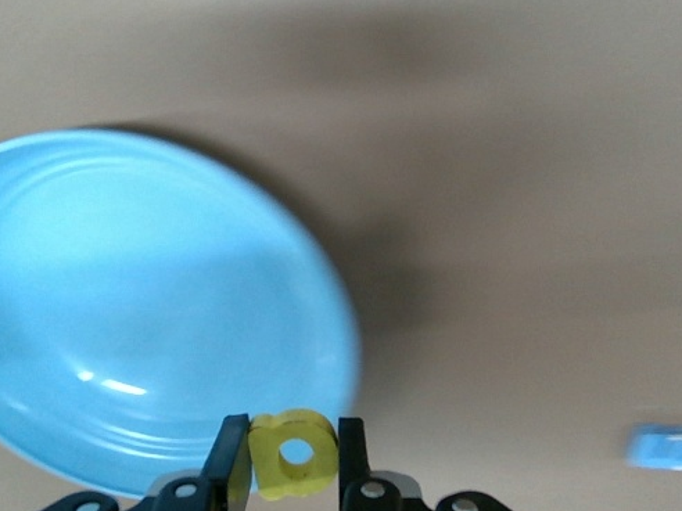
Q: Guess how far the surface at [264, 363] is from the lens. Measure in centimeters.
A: Estimated at 25.7 cm.
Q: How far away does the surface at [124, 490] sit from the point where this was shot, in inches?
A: That's 11.0 in.
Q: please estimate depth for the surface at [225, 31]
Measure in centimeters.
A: The depth is 19.5 cm.
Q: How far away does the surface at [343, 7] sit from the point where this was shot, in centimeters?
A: Approximately 19.0 cm.
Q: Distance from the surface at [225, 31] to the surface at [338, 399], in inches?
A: About 6.3 in.
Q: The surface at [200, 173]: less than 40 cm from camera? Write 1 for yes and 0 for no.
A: 1
